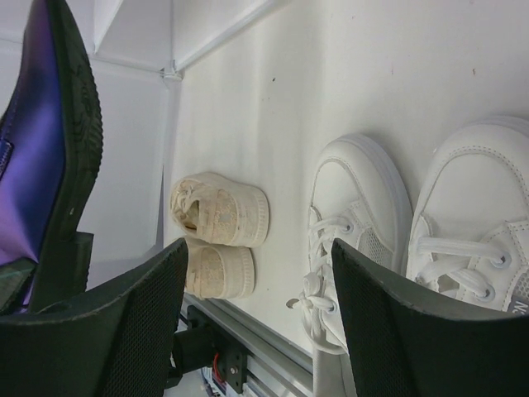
The glossy purple shoe sits 22cm from the gripper's fingertips.
